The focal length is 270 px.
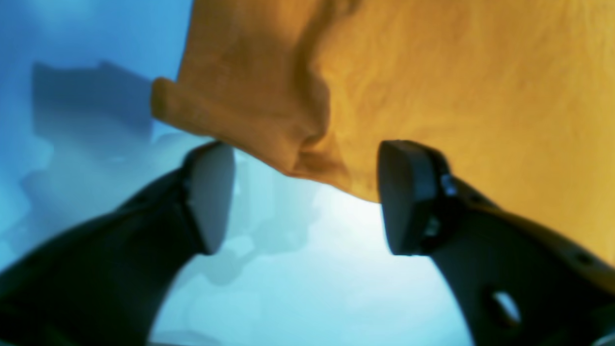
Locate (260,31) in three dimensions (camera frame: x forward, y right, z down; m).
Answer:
(0.135, -0.023, -0.071)

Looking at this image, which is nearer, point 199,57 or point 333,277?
point 199,57

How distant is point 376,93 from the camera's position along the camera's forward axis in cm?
16.0

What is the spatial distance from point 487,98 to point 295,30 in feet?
0.425

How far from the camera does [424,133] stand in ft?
0.568

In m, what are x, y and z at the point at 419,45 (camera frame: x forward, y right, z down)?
(0.153, 0.065, -0.074)

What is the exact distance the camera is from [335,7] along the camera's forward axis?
13.7 cm

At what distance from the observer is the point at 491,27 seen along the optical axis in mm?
154

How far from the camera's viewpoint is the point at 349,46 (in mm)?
144

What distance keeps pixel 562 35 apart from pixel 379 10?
0.125m

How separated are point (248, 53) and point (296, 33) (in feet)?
0.087

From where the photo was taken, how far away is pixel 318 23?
0.139 meters

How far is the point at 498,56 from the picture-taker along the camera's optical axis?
162 millimetres

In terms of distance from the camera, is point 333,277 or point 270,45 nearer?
point 270,45

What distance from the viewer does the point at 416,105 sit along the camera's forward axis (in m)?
0.166

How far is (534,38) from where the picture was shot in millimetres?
161

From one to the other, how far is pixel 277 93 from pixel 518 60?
6.02 inches

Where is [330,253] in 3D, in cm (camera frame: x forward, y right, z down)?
(18.4, 1.6, 5.5)

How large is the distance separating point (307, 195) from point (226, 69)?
0.084m

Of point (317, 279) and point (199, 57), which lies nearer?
point (199, 57)

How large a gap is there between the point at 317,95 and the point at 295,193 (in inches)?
2.33
